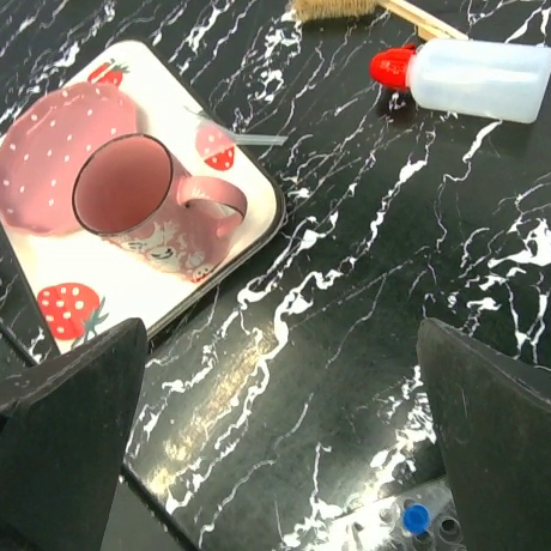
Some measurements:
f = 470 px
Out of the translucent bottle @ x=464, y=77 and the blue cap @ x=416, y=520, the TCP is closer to the blue cap.
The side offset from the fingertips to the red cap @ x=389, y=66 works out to 9.6 cm right.
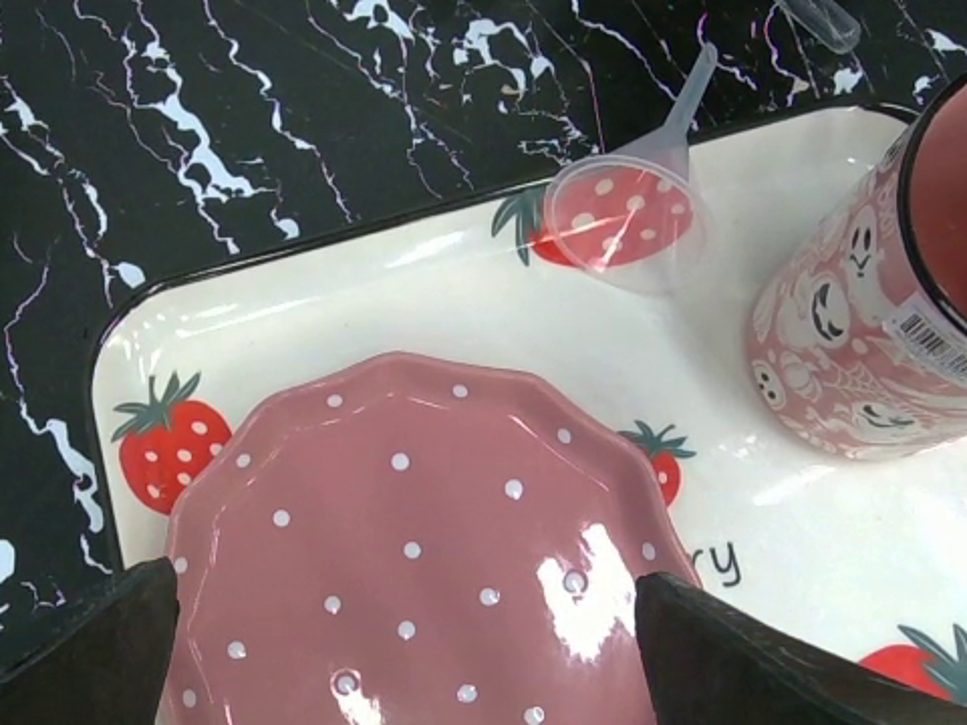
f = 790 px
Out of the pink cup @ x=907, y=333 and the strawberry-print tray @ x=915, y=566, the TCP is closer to the pink cup.
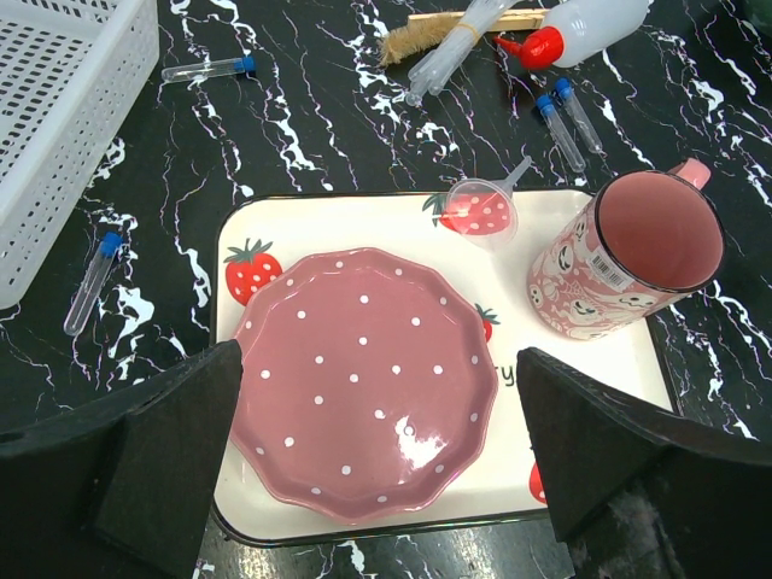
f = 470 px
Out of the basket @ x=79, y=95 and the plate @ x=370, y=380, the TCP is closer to the plate.
